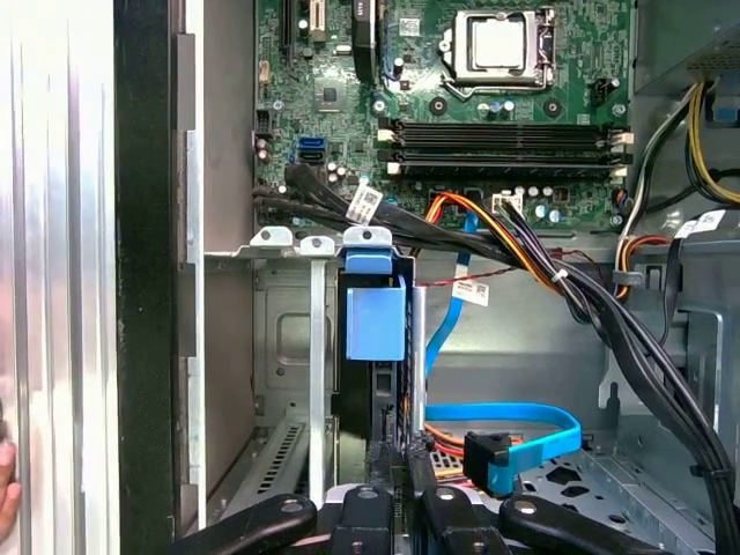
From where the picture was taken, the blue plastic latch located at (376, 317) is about 16.4 centimetres away.
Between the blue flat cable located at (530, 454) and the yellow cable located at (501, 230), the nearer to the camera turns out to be the blue flat cable.
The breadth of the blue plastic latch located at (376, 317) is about 2.1 centimetres.
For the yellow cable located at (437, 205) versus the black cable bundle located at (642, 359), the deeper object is the yellow cable.
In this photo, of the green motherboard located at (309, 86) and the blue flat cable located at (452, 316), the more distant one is the green motherboard.
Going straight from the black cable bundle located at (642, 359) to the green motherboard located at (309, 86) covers 24.8 centimetres.
